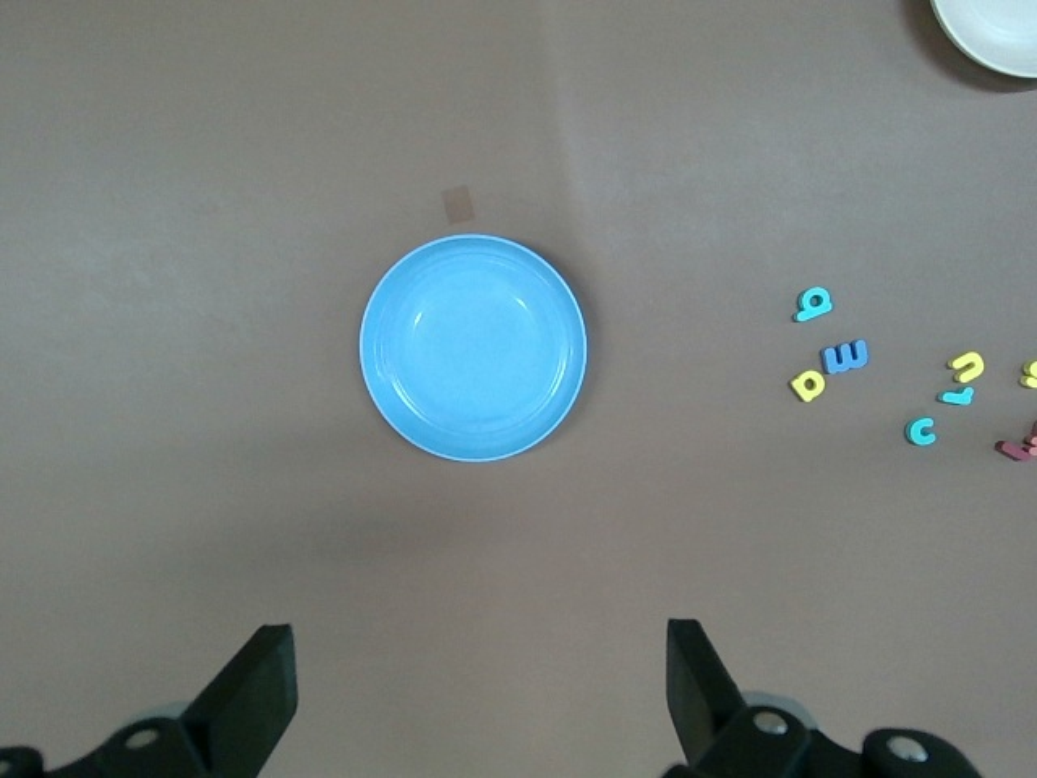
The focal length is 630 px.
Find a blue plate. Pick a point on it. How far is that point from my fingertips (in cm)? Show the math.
Where the fingertips would meet: pixel (484, 633), depth: about 16.4 cm
Blue plate: pixel (470, 346), depth: about 56.5 cm
Forward = object depth - fingertip depth = 56.5 - 16.4 = 40.1 cm
Right of the fingertips: about -3.7 cm
Down from the fingertips: about -10.7 cm
Total distance = sqrt(forward^2 + right^2 + down^2) = sqrt(40.1^2 + (-3.7)^2 + (-10.7)^2) = 41.7 cm
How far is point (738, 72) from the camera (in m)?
0.527
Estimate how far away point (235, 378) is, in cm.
58.1
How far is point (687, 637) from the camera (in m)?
0.137
